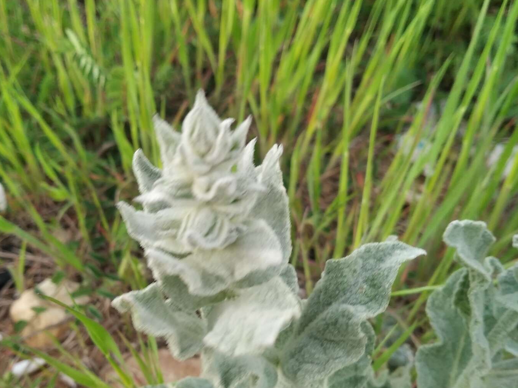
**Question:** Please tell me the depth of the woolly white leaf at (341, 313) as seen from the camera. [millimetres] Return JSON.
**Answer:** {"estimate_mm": 452}

